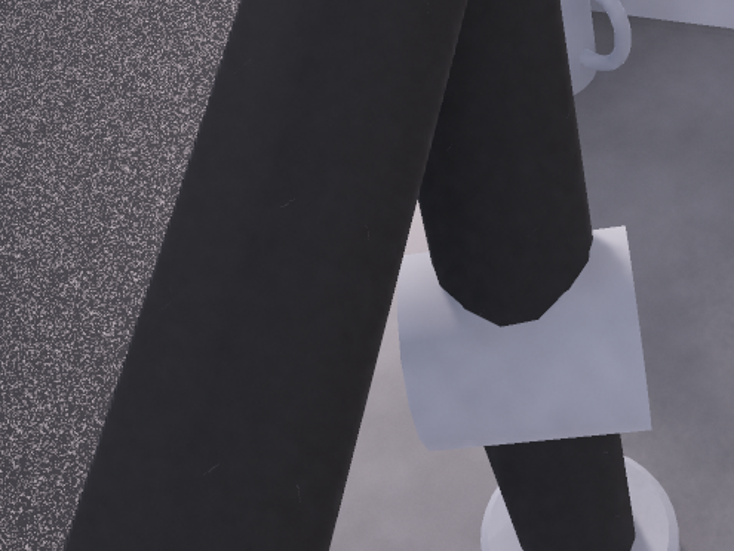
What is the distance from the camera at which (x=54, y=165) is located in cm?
204.3

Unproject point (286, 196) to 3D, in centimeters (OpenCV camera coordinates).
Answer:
(-1.6, -1.6, 21.0)

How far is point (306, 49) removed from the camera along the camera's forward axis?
0.219 metres

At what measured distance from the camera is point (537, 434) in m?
0.334

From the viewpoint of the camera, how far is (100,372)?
5.537ft

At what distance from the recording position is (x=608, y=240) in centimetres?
32.5

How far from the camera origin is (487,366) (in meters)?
0.318

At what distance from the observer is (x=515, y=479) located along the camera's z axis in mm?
382

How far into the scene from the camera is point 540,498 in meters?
0.386

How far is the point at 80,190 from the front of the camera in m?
1.976
